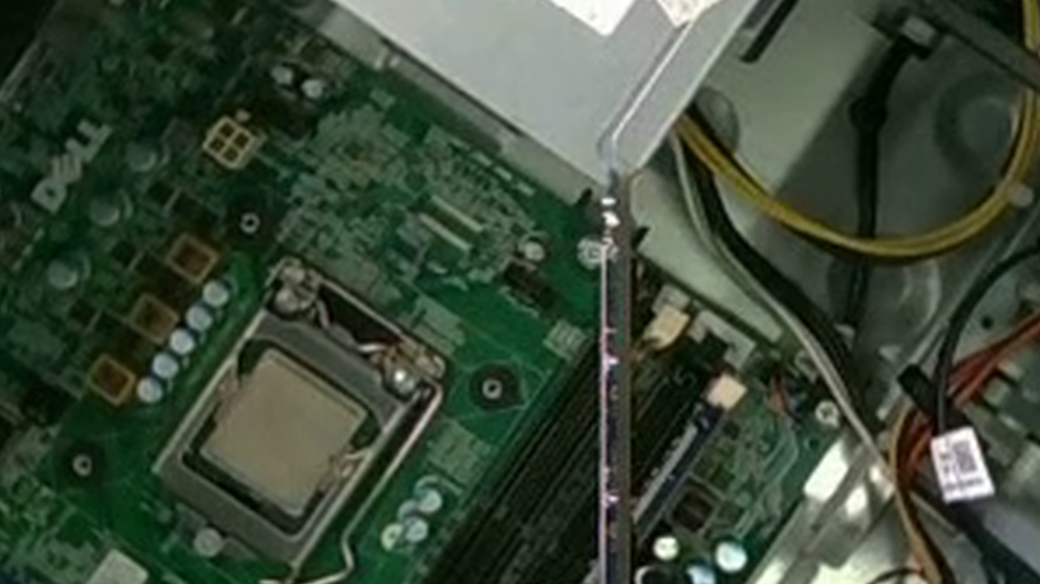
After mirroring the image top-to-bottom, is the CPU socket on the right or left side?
Left
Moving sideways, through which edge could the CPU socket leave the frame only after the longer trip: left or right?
Right
